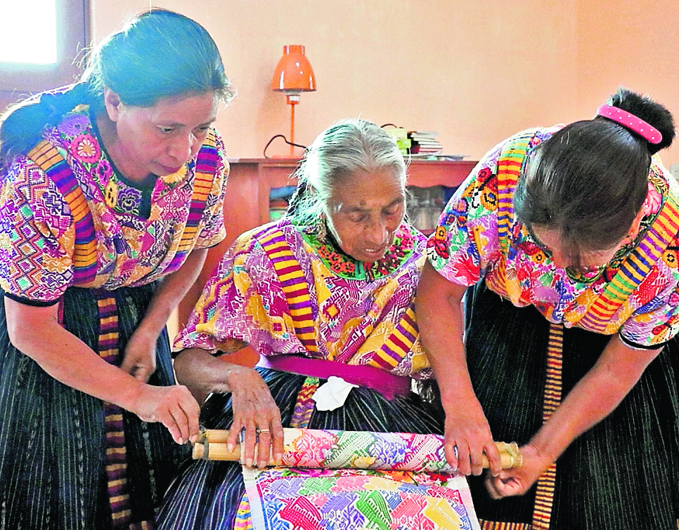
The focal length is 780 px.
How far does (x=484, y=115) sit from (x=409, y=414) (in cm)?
327

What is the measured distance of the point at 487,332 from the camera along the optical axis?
5.67ft

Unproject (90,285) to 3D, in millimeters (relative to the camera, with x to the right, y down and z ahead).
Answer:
(-504, 41, 1568)

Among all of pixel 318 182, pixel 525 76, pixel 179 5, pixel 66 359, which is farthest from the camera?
pixel 525 76

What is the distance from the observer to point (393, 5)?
426cm

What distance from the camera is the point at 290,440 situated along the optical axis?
146 centimetres

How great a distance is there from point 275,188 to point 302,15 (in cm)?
107

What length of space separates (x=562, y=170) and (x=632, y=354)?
50cm

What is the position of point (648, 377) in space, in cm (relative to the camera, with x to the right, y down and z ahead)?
(65, 24, 163)

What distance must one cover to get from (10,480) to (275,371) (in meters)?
0.57

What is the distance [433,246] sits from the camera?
1596mm

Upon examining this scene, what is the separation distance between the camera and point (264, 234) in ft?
5.72

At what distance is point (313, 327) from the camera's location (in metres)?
1.69

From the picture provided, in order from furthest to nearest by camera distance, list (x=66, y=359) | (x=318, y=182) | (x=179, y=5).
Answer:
1. (x=179, y=5)
2. (x=318, y=182)
3. (x=66, y=359)

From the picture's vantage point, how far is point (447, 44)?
14.6 feet

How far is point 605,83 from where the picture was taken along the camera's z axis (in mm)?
4598

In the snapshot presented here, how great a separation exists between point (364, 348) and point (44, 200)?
734mm

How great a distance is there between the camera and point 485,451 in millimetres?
1521

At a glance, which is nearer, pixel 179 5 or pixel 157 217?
pixel 157 217

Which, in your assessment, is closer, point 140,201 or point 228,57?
point 140,201

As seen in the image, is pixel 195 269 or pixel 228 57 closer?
pixel 195 269

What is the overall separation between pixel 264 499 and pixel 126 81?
77 cm

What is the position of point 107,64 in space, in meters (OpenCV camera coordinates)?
(-0.41, -0.36, 1.37)
